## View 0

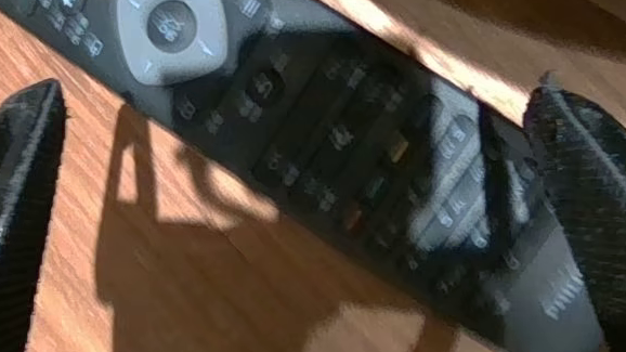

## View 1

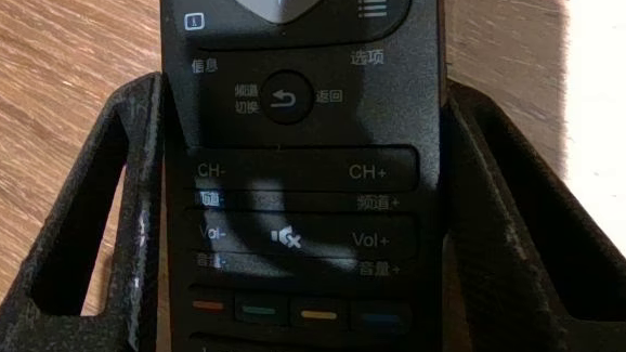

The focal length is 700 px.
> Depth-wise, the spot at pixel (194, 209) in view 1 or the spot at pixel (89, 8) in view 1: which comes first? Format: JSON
{"estimate": "spot at pixel (194, 209) in view 1"}
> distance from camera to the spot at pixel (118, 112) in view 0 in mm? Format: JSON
{"estimate_mm": 197}
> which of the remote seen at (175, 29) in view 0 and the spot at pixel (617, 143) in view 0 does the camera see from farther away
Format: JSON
{"estimate": "remote seen at (175, 29) in view 0"}
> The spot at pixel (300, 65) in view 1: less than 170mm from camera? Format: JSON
{"estimate": true}
